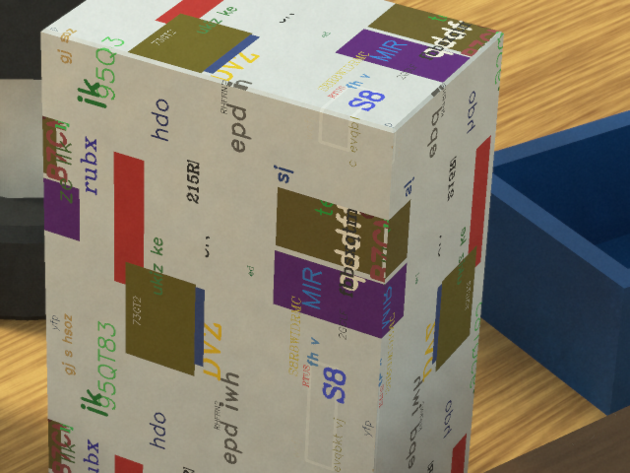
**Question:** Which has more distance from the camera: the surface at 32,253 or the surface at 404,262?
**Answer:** The surface at 32,253

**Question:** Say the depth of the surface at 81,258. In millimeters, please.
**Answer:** Approximately 698 mm

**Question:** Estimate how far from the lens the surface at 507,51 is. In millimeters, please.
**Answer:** Approximately 1008 mm

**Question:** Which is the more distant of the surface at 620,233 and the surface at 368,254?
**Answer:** The surface at 620,233

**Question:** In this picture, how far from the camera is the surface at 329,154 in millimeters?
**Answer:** Approximately 642 mm

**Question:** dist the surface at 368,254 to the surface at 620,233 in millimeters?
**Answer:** Approximately 251 mm

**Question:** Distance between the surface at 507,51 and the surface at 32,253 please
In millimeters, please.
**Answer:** Approximately 263 mm

